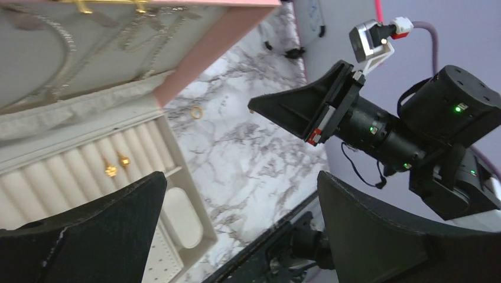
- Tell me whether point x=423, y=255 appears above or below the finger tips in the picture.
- below
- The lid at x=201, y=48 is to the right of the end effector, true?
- no
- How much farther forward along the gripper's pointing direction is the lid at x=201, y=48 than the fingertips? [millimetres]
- 111 millimetres
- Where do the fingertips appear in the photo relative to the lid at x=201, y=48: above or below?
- below
